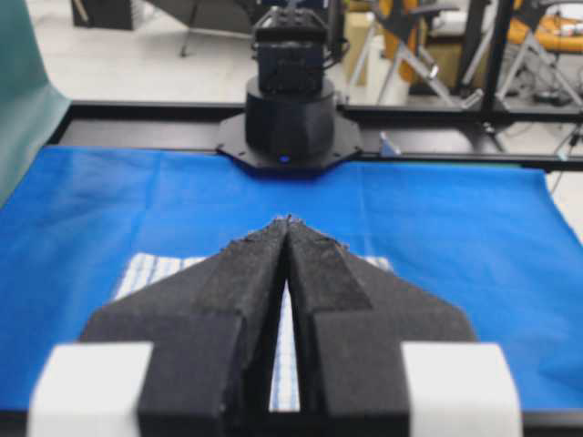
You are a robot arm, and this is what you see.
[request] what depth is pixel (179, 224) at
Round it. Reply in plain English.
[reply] Its depth is about 69 cm.
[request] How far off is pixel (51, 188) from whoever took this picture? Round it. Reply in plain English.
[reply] The depth is 75 cm.
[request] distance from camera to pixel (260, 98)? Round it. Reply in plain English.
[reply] Depth: 78 cm.
